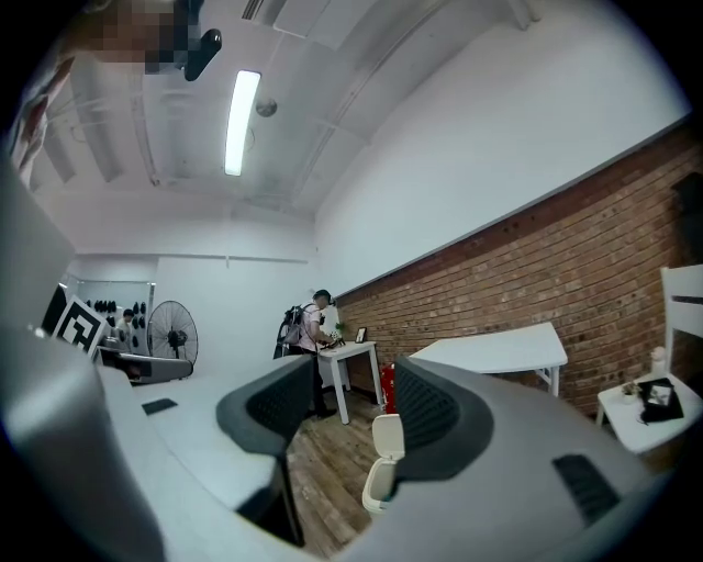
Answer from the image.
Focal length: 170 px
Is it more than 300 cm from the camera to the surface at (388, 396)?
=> nope
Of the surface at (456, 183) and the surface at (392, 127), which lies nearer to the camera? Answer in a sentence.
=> Of the surface at (456, 183) and the surface at (392, 127), the camera is closer to the surface at (456, 183).
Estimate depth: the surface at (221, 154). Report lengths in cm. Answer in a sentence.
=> The surface at (221, 154) is at a depth of 153 cm.
